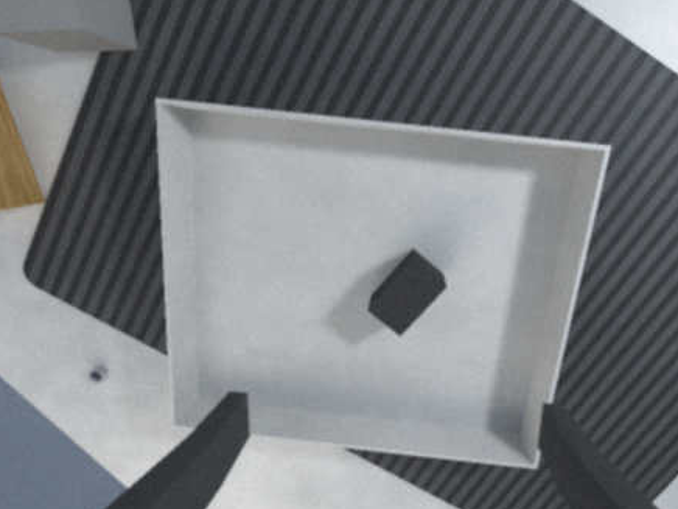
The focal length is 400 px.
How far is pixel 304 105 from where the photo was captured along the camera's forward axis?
30.1 cm

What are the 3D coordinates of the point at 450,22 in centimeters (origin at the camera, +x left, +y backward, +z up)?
(-7.7, -27.0, 15.8)

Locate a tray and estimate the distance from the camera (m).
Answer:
[324, 245], 0.322 m

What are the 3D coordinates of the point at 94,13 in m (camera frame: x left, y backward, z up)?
(0.147, -0.274, 0.148)

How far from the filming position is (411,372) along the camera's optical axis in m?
0.336

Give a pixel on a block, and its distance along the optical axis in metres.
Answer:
(406,293), 0.285 metres

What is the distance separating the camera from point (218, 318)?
35.3cm

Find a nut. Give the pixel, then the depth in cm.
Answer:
[100,371], 38.4 cm

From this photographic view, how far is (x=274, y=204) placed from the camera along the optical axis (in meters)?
0.320

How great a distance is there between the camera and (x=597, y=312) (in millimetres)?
299

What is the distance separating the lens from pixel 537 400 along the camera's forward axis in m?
0.304

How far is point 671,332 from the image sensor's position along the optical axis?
293mm

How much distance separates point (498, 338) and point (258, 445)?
24.0cm

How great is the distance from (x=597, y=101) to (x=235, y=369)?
354 millimetres

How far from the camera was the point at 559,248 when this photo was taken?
11.42 inches
